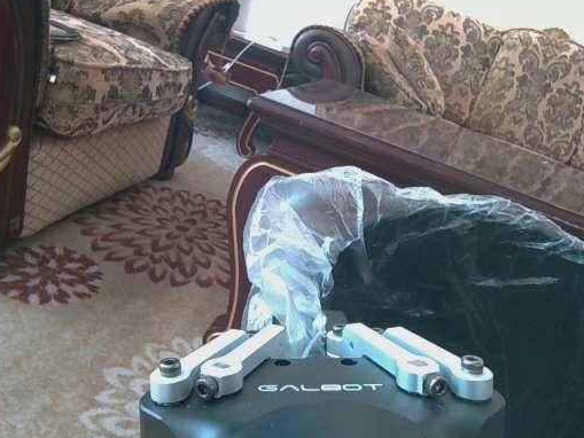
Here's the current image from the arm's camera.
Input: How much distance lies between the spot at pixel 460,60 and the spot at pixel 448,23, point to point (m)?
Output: ~0.188 meters
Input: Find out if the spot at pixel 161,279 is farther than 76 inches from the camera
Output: no
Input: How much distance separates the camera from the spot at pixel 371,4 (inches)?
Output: 87.7 inches or so.
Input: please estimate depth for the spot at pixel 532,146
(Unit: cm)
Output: Maybe 213.1 centimeters.
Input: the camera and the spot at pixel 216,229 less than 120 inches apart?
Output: yes
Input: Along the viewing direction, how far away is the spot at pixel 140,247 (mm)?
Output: I'd say 1131 millimeters.
